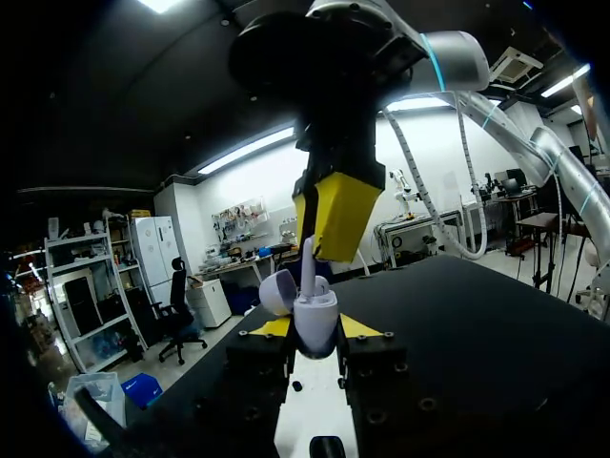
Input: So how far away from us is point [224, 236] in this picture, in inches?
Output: ~134.5 inches
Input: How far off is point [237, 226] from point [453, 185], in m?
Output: ~3.526 meters
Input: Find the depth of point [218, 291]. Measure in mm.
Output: ~2576 millimeters
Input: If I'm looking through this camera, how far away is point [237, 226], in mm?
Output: ~3341 millimeters
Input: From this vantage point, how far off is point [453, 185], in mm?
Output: ~2320 millimeters
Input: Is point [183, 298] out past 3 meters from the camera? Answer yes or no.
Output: no
